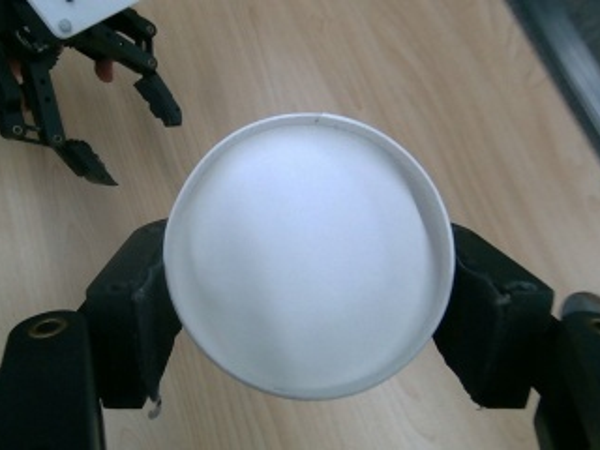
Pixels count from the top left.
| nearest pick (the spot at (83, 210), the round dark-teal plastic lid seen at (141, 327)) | Not visible |
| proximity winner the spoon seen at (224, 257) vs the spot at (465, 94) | Not found |
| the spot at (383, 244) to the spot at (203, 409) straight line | 0.290 meters |
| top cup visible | 1 |
